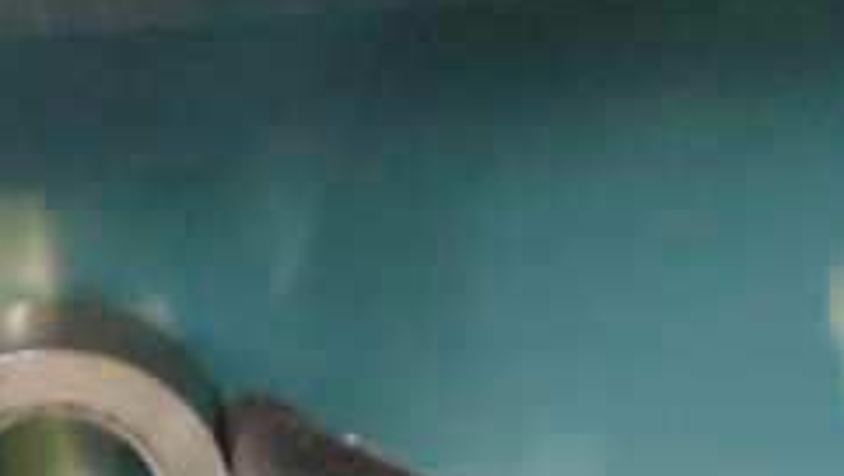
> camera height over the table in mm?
160 mm
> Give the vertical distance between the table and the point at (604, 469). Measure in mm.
0 mm
